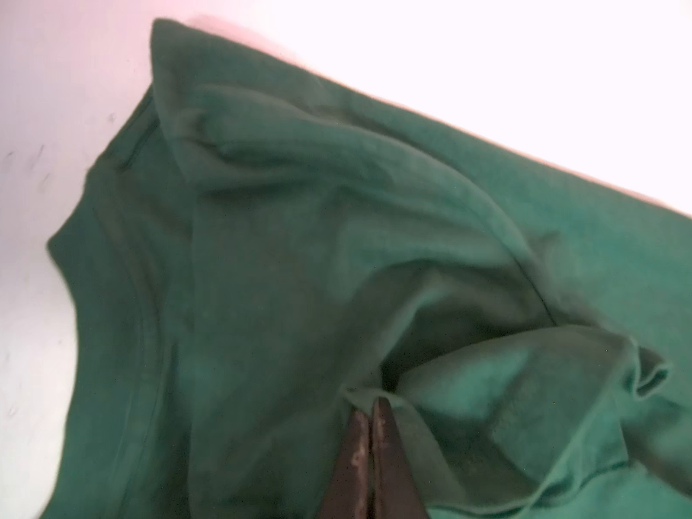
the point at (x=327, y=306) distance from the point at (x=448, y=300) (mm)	59
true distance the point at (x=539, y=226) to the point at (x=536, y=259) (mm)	21
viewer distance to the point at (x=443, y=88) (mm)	163
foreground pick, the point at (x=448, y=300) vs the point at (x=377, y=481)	point at (x=377, y=481)
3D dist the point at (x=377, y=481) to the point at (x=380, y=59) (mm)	179
